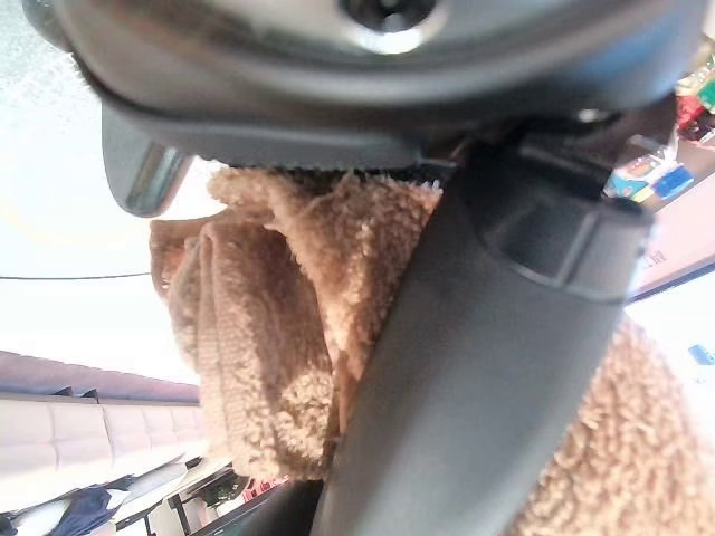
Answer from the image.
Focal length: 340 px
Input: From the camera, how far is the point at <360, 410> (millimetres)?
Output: Roughly 63 mm
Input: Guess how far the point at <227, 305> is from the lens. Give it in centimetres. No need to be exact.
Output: Roughly 7 cm
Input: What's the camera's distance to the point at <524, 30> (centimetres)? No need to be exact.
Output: Roughly 4 cm
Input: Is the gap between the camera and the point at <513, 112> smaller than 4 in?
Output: Yep
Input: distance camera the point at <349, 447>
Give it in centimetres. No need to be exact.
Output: Roughly 6 cm
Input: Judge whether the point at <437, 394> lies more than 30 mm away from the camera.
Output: Yep
